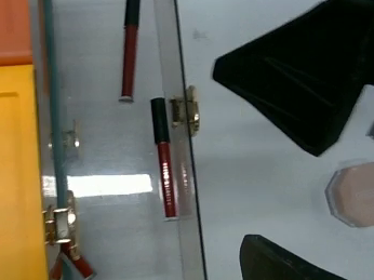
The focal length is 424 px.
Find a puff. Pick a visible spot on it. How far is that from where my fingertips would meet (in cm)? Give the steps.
Where the fingertips would meet: at (116, 240), depth ~ 14.9 cm
Puff: at (363, 195), depth ~ 42.7 cm
Ahead = object depth - fingertip depth = 42.7 - 14.9 = 27.8 cm
Right of the fingertips ~ 24.2 cm
Down from the fingertips ~ -1.4 cm
Total distance = sqrt(ahead**2 + right**2 + down**2) = sqrt(27.8**2 + 24.2**2 + (-1.4)**2) = 36.9 cm
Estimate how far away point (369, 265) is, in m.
0.448
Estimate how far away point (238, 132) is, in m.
0.456
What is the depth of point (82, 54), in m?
0.455
